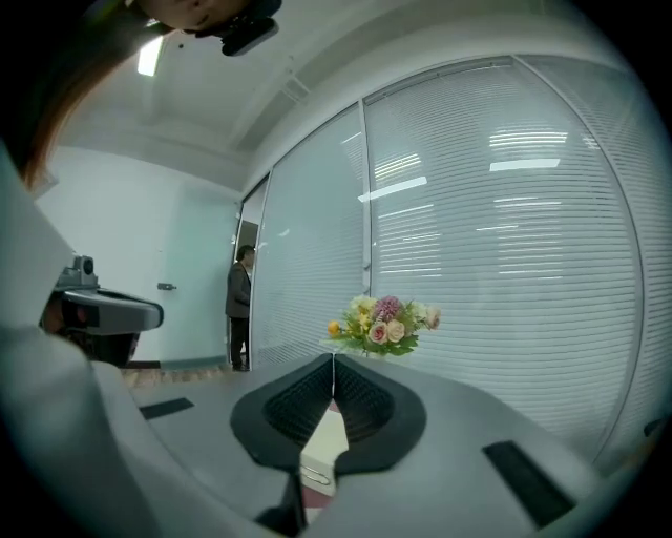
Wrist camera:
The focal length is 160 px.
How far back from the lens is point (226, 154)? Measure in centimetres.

I'd say 182.7 centimetres.

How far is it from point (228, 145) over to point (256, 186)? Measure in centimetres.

Approximately 117.5 centimetres.

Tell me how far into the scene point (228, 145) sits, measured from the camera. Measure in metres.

It's 1.837 metres away.

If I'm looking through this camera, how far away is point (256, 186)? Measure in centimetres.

175.6 centimetres from the camera.

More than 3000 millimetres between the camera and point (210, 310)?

nope

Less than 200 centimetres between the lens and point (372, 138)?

yep

